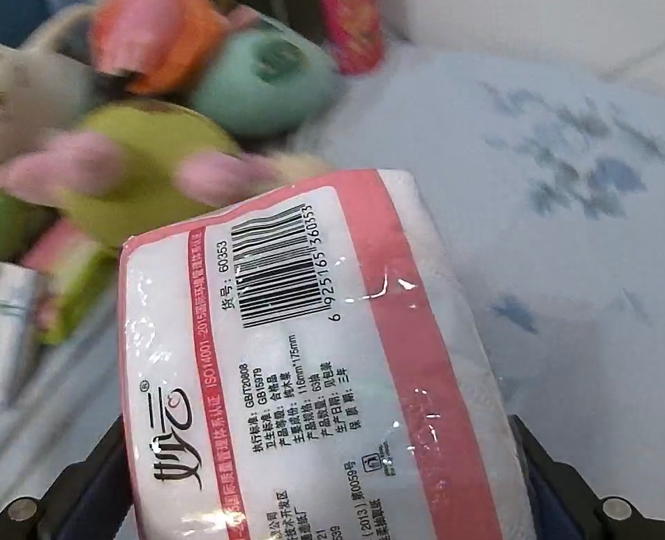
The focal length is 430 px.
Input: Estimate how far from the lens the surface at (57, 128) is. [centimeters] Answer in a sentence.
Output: The z-distance from the camera to the surface at (57, 128) is 36.7 centimetres.
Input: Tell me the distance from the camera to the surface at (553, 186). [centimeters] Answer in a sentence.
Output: The distance from the camera to the surface at (553, 186) is 33.9 centimetres.
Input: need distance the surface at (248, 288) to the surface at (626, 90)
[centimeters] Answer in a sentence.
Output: The distance of the surface at (248, 288) from the surface at (626, 90) is about 58.0 centimetres.
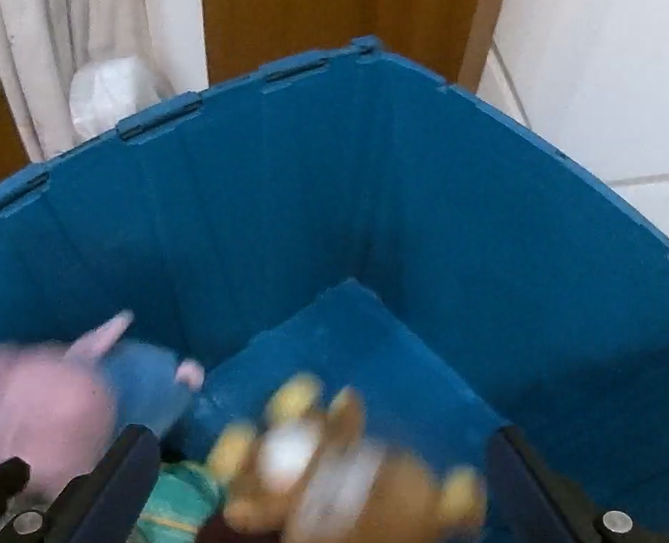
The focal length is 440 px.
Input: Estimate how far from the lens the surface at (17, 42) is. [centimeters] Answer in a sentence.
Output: The z-distance from the camera to the surface at (17, 42) is 72.1 centimetres.
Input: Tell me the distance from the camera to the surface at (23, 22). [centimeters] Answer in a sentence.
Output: The distance from the camera to the surface at (23, 22) is 69.2 centimetres.
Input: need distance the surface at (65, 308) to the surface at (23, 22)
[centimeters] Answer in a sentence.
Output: The distance of the surface at (65, 308) from the surface at (23, 22) is about 87.5 centimetres.
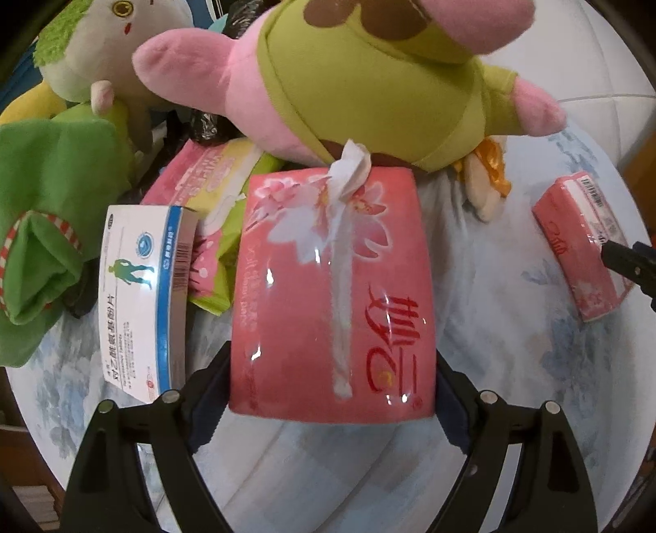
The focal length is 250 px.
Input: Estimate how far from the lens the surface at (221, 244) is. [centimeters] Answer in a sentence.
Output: The z-distance from the camera to the surface at (221, 244) is 13.0 centimetres.
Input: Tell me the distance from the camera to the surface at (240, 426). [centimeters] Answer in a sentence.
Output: The distance from the camera to the surface at (240, 426) is 12.1 centimetres.
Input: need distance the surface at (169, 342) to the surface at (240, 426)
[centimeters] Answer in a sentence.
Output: The distance of the surface at (169, 342) from the surface at (240, 426) is about 6.2 centimetres.
